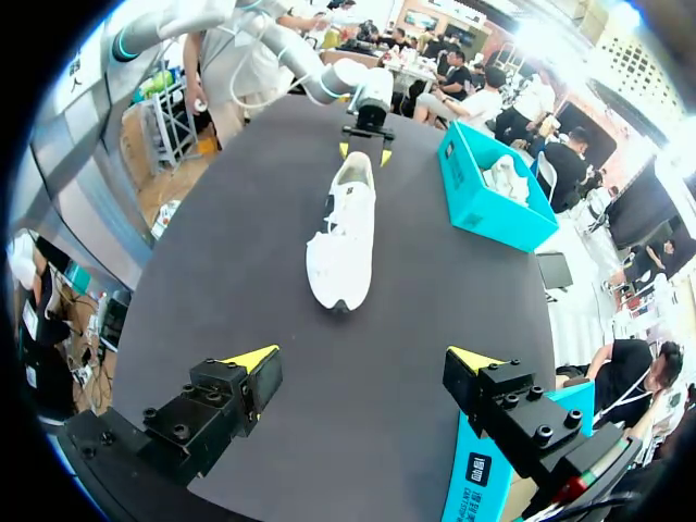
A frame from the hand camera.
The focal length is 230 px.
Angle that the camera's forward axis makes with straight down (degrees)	31 degrees
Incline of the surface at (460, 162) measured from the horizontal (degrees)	90 degrees
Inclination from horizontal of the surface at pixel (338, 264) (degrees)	17 degrees
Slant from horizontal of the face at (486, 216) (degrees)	90 degrees
